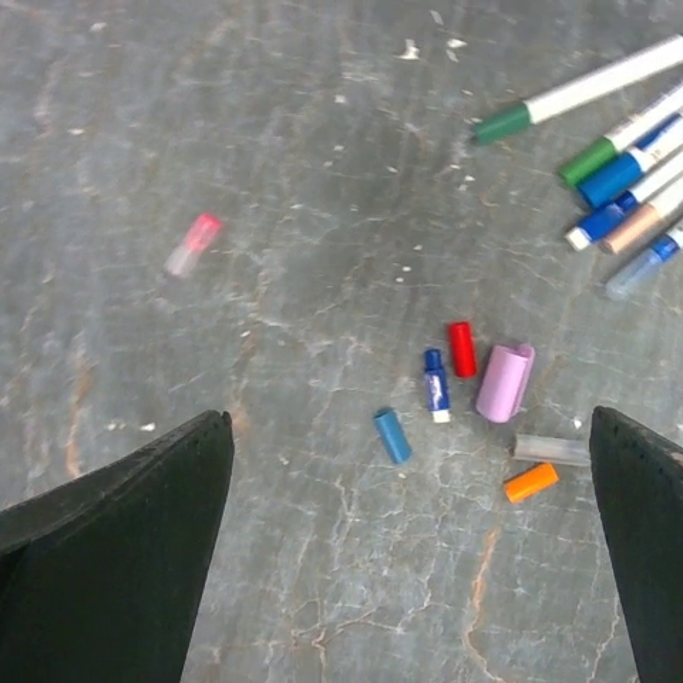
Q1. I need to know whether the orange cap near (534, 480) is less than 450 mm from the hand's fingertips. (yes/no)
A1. Yes

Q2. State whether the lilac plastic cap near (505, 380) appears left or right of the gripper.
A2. That's right.

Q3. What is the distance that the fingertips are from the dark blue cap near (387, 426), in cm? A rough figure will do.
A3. The fingertips are 21 cm from the dark blue cap near (387, 426).

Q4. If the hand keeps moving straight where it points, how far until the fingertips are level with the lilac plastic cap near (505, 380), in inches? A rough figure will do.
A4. 5 in in the pointing direction.

